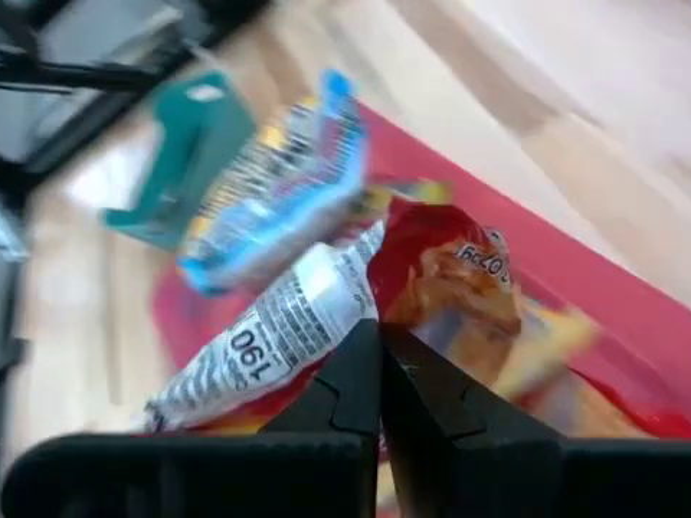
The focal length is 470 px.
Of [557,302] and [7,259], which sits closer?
[557,302]

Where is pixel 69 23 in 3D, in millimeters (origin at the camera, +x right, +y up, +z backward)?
(-510, 435, -854)

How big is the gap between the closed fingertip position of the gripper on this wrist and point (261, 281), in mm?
134

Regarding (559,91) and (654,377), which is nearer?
(654,377)

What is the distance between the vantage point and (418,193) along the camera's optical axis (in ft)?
0.74

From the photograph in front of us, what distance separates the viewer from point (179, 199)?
361 mm

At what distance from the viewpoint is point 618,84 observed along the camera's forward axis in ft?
0.94

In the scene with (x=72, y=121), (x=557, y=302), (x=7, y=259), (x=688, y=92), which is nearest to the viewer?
(x=557, y=302)

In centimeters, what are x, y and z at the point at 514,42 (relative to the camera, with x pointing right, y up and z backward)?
(12.2, 15.6, -34.0)

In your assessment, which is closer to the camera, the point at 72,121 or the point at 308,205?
the point at 308,205

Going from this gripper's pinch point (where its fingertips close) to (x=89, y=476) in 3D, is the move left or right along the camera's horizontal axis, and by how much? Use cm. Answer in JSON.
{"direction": "left", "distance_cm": 2.8}

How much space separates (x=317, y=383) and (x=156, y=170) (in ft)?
1.38

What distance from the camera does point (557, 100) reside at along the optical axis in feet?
0.99

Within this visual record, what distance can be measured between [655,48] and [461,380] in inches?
12.14

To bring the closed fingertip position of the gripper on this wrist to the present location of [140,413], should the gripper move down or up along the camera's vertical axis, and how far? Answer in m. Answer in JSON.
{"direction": "down", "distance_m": 0.099}

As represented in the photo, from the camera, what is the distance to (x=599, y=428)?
14.4cm

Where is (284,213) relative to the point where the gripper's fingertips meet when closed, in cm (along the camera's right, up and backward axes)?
(-3.7, 4.0, -10.8)

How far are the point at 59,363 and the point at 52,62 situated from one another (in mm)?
341

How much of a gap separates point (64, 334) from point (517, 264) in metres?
0.43

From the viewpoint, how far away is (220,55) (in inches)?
21.22

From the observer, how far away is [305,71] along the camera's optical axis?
1.459 ft

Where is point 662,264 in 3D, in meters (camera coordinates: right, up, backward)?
(0.157, -0.003, -0.233)

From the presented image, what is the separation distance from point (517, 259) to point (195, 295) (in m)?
0.21

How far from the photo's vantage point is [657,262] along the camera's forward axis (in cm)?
23.5

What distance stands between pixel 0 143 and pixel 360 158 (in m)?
0.60

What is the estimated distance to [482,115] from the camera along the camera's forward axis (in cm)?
32.5

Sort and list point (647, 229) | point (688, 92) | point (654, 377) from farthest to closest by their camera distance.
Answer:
1. point (688, 92)
2. point (647, 229)
3. point (654, 377)
